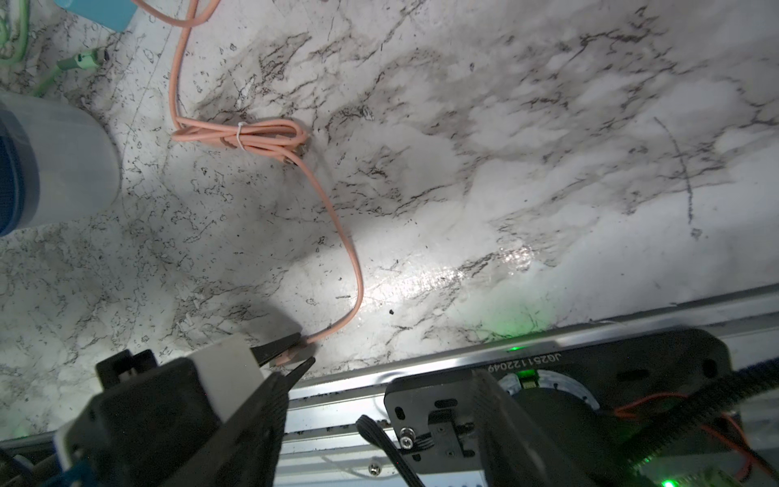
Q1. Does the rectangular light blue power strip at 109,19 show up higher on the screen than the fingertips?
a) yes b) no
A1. a

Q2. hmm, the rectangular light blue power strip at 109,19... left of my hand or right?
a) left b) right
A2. a

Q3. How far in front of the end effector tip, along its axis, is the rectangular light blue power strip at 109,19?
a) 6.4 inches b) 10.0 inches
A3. a

